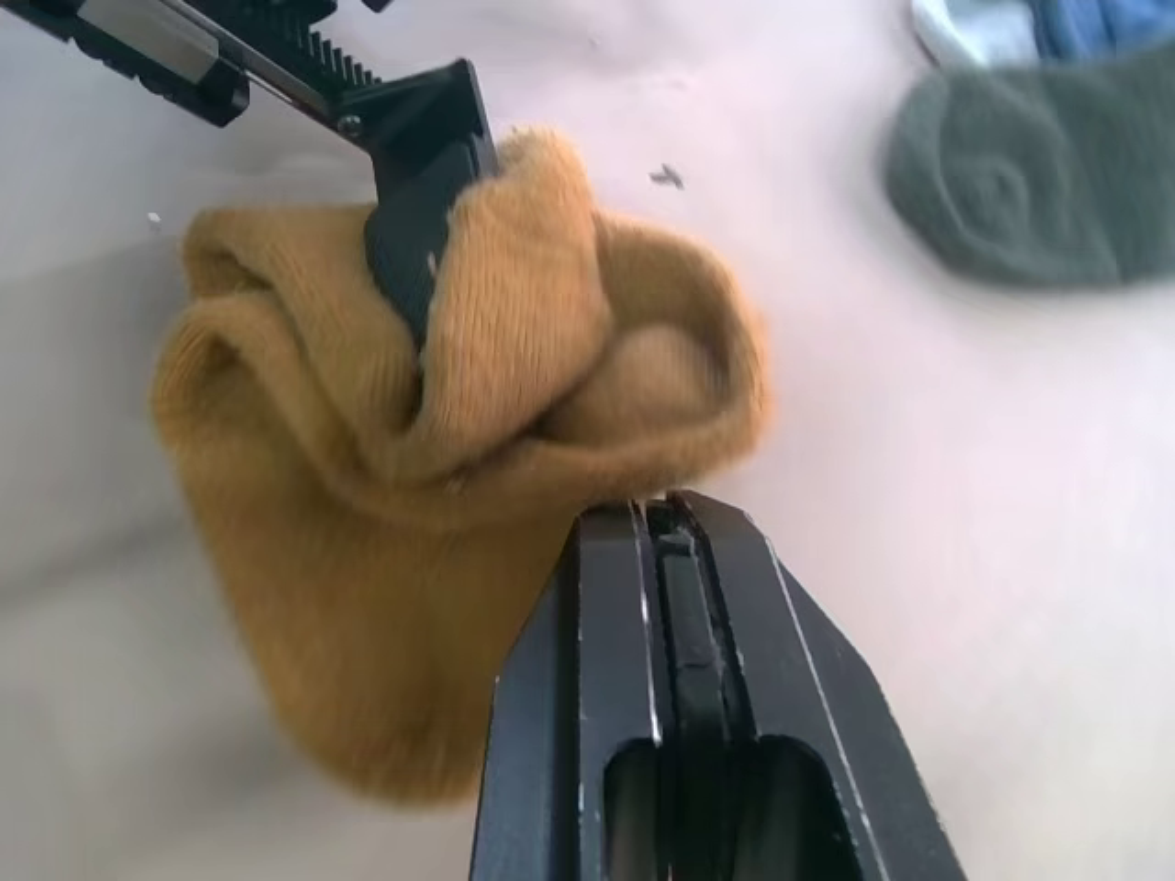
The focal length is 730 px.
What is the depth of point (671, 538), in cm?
8.2
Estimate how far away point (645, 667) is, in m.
0.061
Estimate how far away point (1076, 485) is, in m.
0.176
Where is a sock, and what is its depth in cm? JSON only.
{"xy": [443, 461], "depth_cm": 9.2}
